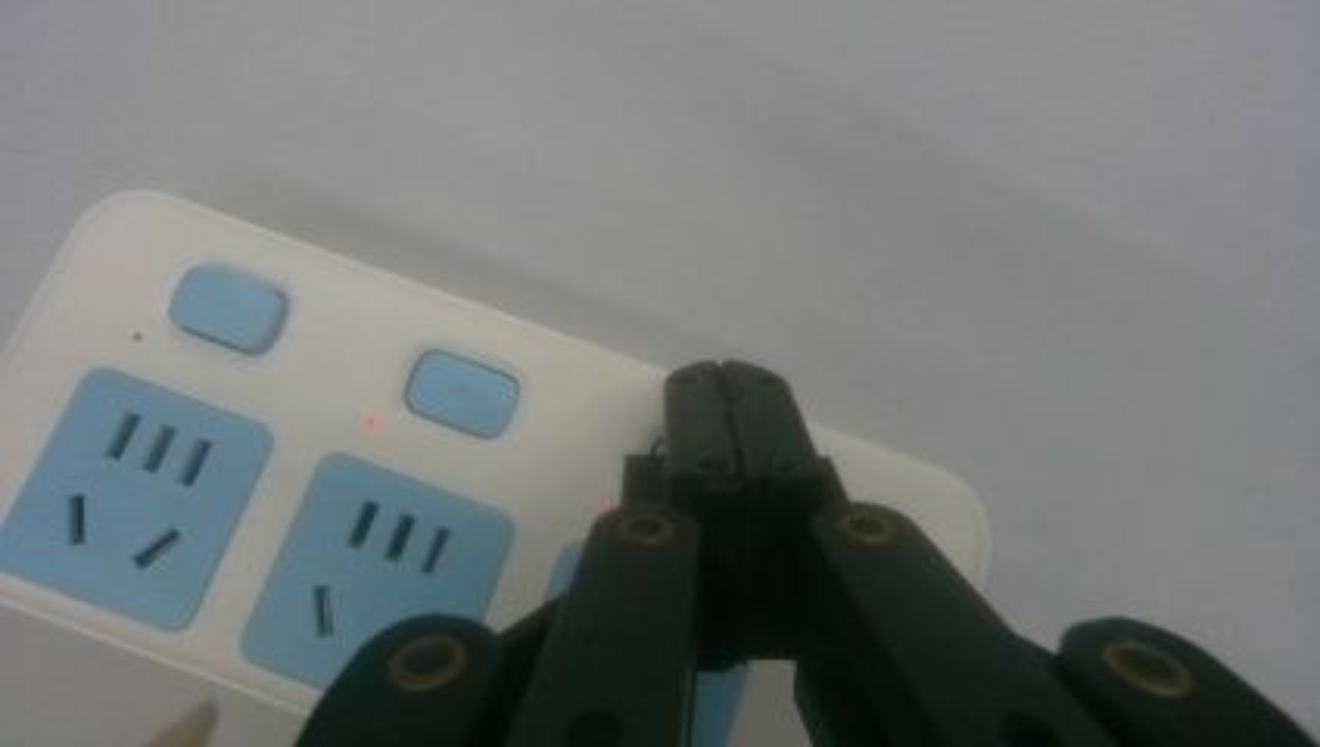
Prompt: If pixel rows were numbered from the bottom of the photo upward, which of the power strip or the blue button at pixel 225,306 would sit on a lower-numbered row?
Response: The power strip.

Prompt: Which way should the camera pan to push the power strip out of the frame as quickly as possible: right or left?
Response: Right.

